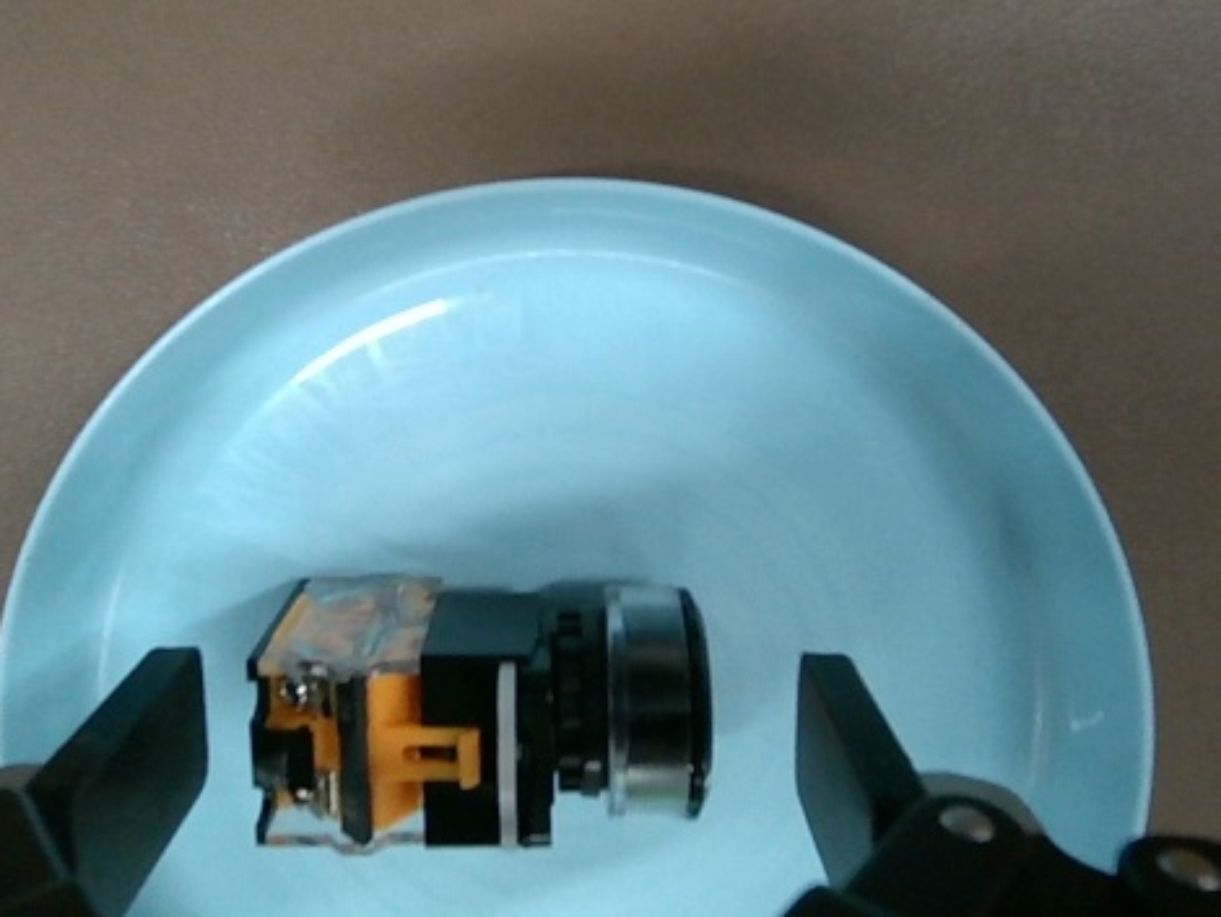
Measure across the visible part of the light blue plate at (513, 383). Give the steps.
Real span ≈ 17.1 cm
Edges: (22, 559), (1123, 559)
Span in pixels = 1123 - 22 = 1101 px
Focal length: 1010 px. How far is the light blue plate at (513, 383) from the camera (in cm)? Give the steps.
Distance = focal length * real span / span in pixels = 1010 * 17.1 / 1101 = 15.7 cm
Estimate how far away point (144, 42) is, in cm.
16.5
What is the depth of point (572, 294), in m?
0.160
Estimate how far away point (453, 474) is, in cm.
16.5
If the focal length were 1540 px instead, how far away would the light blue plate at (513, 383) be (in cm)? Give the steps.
Distance = focal length * real span / span in pixels = 1540 * 17.1 / 1101 = 23.9 cm
